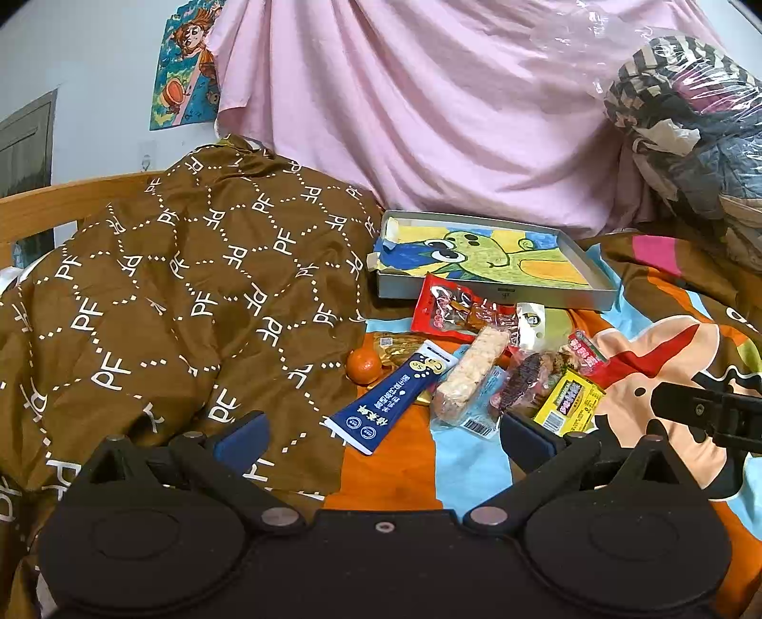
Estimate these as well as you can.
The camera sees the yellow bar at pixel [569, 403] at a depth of 12.0 inches.
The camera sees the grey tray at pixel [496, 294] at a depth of 17.4 inches.
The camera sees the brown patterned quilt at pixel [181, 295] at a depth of 12.8 inches.
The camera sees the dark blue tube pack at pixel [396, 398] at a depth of 12.1 inches.
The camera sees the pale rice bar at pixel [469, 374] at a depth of 12.5 inches.
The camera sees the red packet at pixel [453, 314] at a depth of 16.4 inches.
